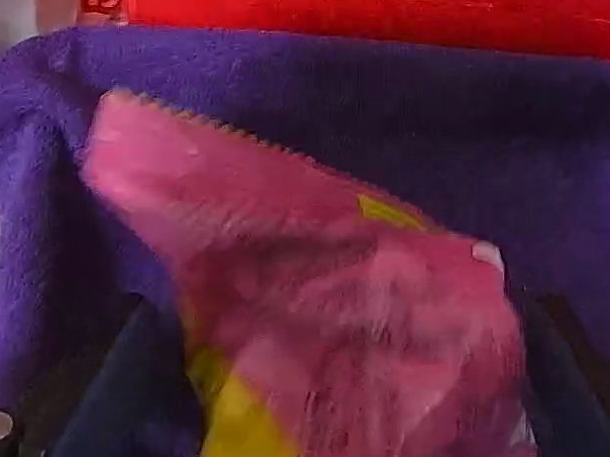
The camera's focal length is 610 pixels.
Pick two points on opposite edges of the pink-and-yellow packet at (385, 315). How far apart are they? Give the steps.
True span ~ 6.0 cm
Opposite edges: (185, 359), (505, 290)
Apparent span = sqrt((505 - 185)**2 + (359 - 290)**2) = 327 px
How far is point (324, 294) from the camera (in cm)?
9.9
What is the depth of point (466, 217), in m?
0.180
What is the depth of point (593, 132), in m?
0.199
